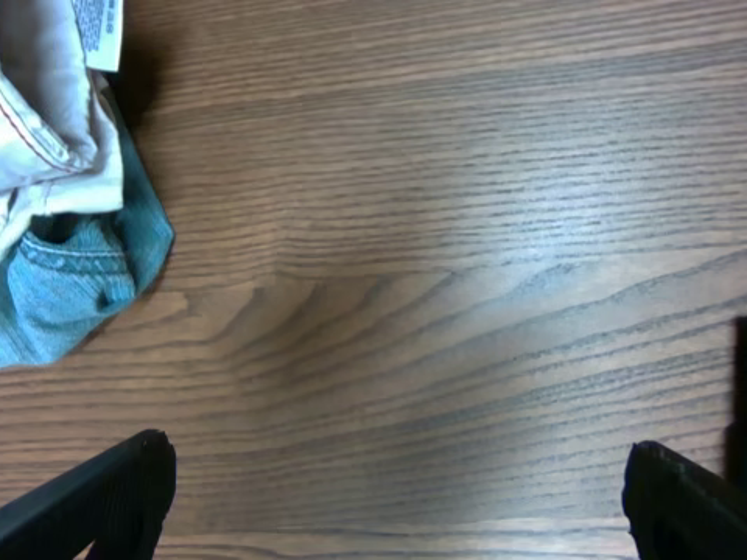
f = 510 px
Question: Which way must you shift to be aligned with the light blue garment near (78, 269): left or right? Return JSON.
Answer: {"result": "left"}

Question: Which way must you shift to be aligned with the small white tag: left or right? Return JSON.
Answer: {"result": "left"}

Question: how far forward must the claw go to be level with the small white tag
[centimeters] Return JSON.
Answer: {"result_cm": 13.8}

